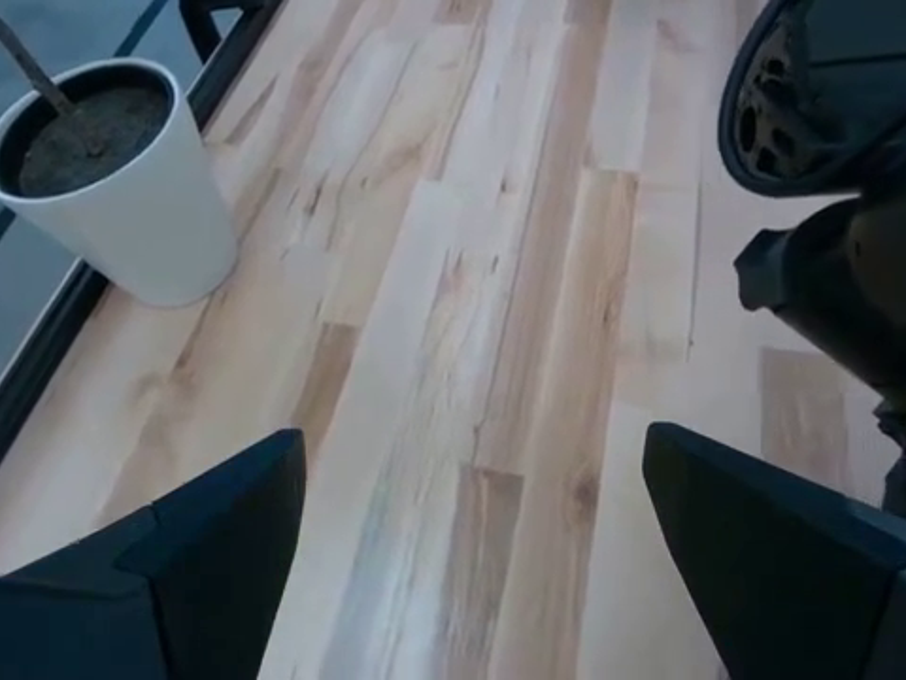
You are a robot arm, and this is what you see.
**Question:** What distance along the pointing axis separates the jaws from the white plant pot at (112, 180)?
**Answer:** Approx. 0.279 meters

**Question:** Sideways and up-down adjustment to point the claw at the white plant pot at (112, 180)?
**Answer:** Left 0.194 meters / up 0.023 meters

